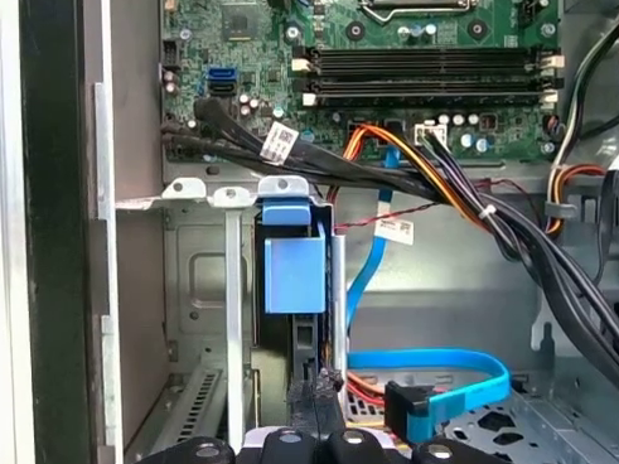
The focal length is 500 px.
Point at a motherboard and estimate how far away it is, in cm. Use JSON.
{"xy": [320, 14], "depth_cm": 30.4}
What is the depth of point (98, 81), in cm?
16.0
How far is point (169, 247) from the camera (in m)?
0.328
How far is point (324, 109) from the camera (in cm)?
30.6
